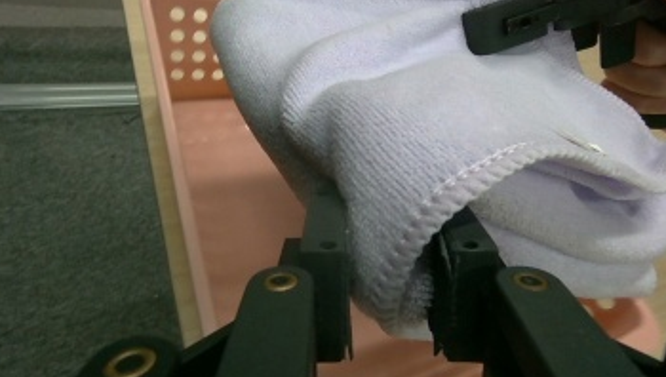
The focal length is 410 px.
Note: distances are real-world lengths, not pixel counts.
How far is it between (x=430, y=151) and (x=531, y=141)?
0.078 feet

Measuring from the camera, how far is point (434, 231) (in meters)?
0.08

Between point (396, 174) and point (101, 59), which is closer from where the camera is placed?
point (396, 174)

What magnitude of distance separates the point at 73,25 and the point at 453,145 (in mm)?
1607

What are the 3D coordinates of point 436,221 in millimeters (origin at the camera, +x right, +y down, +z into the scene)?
(21, 7, 81)

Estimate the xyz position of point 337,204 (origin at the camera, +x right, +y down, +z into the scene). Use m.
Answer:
(0.001, 0.004, 0.094)

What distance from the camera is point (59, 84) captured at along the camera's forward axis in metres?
1.16

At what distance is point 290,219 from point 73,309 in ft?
2.52

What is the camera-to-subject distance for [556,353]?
0.05 meters

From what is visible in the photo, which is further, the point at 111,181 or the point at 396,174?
the point at 111,181

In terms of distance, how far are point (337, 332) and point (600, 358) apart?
4.3 centimetres

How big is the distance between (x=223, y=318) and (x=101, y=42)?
4.578 feet

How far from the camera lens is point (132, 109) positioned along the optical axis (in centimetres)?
119.8

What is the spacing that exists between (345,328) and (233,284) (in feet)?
0.59

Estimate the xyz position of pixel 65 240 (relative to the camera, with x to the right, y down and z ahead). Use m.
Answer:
(-0.583, 0.114, 0.909)

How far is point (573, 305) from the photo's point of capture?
62 millimetres

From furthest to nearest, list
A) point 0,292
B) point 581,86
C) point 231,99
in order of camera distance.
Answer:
1. point 0,292
2. point 231,99
3. point 581,86

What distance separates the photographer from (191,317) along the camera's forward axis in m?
0.19

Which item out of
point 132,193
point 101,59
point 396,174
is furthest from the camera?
point 101,59

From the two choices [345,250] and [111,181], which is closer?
[345,250]

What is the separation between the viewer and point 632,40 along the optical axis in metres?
0.21

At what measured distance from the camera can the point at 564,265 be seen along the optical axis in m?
0.14

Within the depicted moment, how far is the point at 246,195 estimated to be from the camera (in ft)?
0.94
